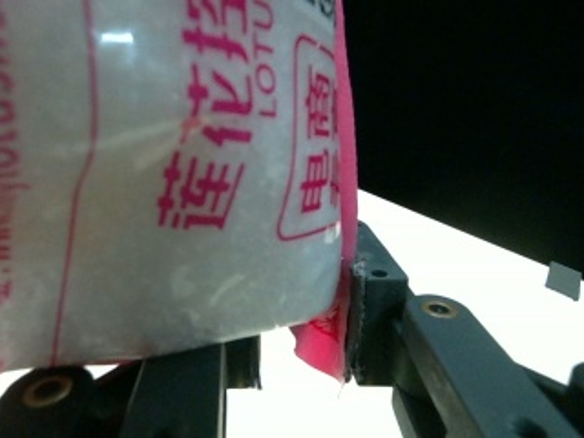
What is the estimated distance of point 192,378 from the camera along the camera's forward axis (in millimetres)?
55

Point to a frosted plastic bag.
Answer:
(101, 183)

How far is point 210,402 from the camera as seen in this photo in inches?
2.03

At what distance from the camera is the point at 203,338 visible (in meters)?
0.062

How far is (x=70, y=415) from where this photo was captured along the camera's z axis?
5.0cm

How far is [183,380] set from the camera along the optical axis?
55 mm

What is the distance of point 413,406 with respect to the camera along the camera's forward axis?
74 millimetres

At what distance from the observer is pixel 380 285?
78 mm

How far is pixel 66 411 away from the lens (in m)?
0.050
